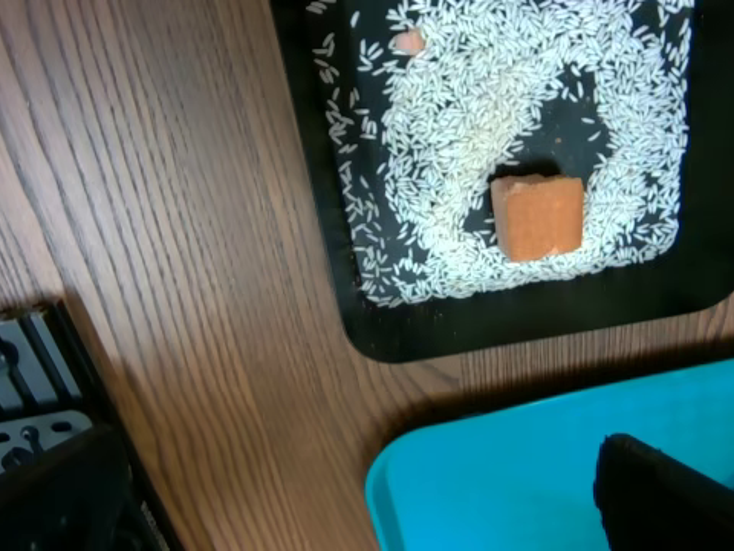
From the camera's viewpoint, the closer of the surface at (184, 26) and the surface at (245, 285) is the surface at (184, 26).
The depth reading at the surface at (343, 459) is 311 millimetres.
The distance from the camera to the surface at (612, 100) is 228 millimetres.
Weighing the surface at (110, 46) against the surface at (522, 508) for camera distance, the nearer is the surface at (110, 46).
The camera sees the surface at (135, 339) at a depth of 270 millimetres.
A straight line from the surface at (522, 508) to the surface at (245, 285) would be 239 millimetres long.
